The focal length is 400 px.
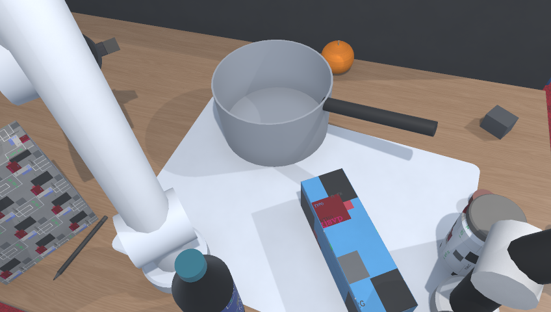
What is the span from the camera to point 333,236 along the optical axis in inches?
21.17

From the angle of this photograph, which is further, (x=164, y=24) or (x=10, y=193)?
(x=164, y=24)

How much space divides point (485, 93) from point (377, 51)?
0.231 meters

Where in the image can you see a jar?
[475,231]

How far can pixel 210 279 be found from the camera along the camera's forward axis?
1.371 feet

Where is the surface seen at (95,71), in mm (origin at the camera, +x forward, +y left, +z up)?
(351, 157, 73)

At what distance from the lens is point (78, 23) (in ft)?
3.210

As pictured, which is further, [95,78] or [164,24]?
[164,24]

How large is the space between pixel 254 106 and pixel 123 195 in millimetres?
397

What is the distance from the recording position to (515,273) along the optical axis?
370mm

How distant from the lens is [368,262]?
514 millimetres

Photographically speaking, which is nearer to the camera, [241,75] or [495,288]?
[495,288]

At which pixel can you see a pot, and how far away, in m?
[285, 95], 0.791 m

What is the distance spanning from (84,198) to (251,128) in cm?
31.4

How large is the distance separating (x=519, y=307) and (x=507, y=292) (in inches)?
0.92

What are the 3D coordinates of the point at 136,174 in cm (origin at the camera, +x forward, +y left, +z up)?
(42.0, 14.4, -1.9)

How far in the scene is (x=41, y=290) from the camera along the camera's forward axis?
590mm

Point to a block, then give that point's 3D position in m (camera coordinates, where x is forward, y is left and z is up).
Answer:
(498, 121), at (0.688, -0.381, 0.058)

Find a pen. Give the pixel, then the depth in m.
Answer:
(80, 247), 0.621 m

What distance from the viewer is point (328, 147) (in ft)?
2.347

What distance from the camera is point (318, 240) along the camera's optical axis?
0.596 metres
